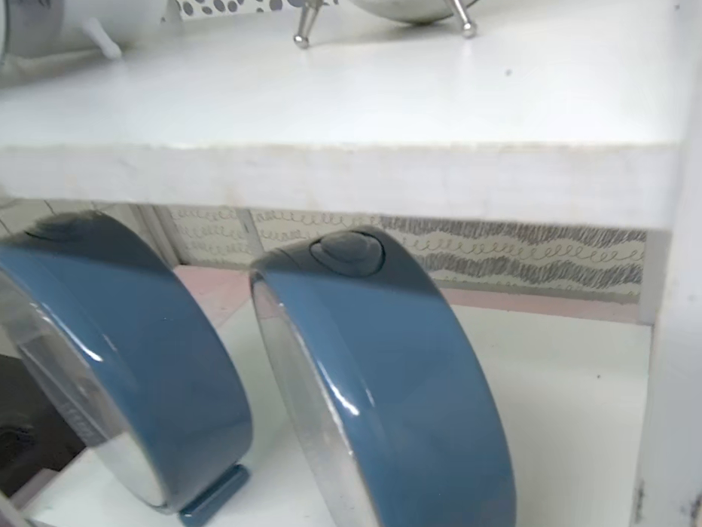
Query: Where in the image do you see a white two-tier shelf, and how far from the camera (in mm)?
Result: [377, 171], 81 mm
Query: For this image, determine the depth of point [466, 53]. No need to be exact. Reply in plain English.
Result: 124 mm, roughly.
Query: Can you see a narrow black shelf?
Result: no
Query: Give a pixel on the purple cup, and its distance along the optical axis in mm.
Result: I'd need a view that shows the purple cup, and this one doesn't.
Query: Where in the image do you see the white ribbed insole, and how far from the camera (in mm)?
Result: I can't answer that: there isn't a white ribbed insole in the photo.
